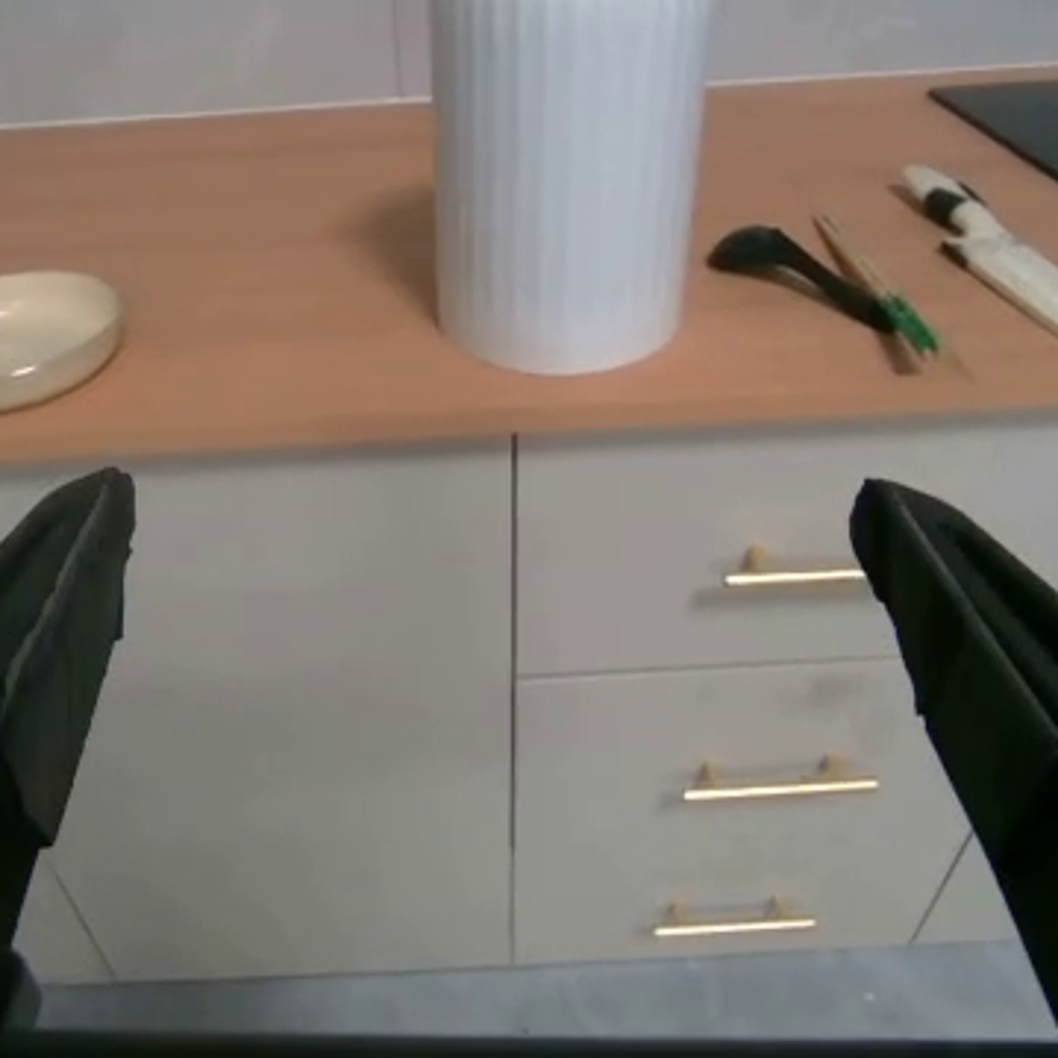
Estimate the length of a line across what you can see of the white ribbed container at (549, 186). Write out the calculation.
Actual span ≈ 12.6 cm
Endpoints: (439, 186), (692, 186)
Span in pixels = 692 − 439 = 253 px
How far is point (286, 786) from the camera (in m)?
0.718
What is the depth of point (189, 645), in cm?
61.5
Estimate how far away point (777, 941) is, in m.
0.931
